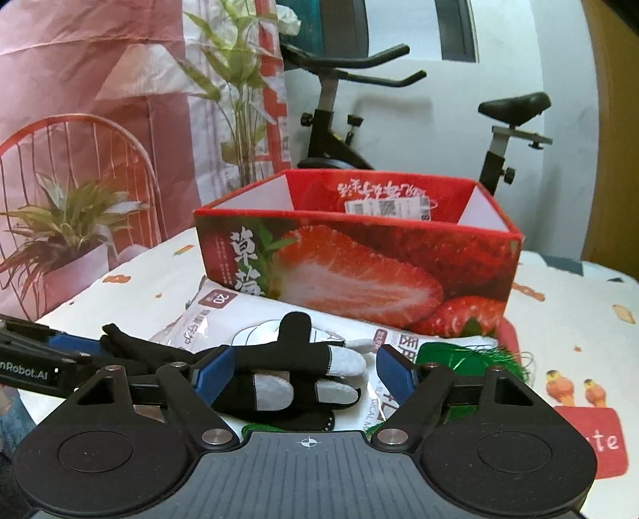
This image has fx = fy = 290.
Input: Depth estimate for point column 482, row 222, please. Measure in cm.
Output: 29
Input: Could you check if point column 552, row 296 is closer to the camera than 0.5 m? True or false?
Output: true
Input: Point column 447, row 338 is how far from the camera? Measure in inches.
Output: 10
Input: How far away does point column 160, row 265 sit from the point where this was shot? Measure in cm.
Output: 49
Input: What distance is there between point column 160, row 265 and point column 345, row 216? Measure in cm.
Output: 39
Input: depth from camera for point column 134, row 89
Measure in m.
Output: 0.41
